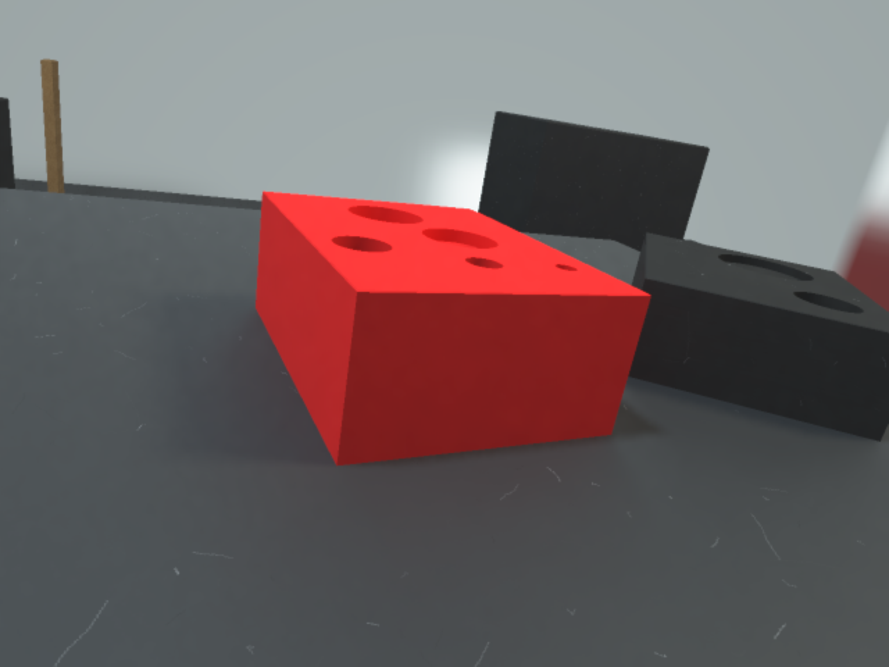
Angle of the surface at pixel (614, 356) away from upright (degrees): 0
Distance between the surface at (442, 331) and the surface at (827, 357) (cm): 19.5
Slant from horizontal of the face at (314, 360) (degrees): 90
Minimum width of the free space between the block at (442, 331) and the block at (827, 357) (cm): 4.7
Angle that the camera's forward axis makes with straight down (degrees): 70
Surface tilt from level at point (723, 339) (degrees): 90
